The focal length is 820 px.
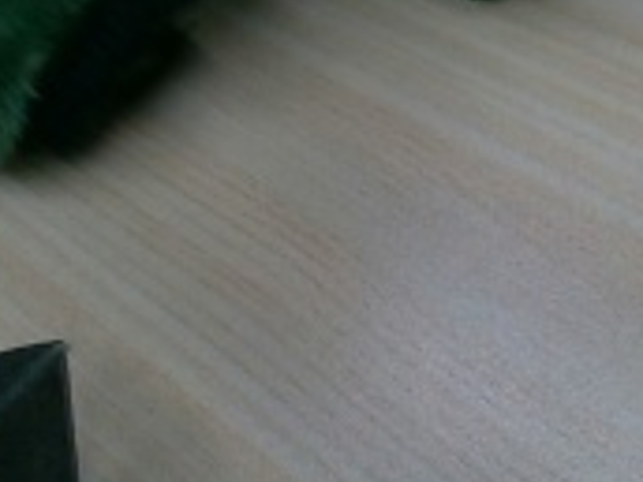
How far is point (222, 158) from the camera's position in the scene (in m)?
0.126

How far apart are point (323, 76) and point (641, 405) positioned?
0.232ft

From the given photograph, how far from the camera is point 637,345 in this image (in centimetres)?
10.5

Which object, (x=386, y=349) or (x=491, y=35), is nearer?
(x=386, y=349)

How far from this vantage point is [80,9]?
0.117 metres

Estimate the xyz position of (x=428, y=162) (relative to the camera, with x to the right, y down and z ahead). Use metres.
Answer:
(0.016, -0.012, 0.123)

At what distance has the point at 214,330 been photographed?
0.363 ft

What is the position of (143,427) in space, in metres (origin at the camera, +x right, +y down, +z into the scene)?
(-0.023, 0.024, 0.104)

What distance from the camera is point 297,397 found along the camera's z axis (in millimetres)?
105

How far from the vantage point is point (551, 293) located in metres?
0.110

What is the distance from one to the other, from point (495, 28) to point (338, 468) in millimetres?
79

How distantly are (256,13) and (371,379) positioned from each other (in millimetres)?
70

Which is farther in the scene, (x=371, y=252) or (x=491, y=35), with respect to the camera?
(x=491, y=35)

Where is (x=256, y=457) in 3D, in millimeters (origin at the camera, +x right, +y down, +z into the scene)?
(-8, 27, 101)

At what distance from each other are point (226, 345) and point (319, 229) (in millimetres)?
22

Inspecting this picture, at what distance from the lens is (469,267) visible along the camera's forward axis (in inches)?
4.46

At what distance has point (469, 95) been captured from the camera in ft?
0.426

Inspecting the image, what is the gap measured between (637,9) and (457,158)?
4.5cm

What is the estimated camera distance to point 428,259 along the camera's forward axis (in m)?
0.114

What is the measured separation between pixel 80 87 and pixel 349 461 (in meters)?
0.065
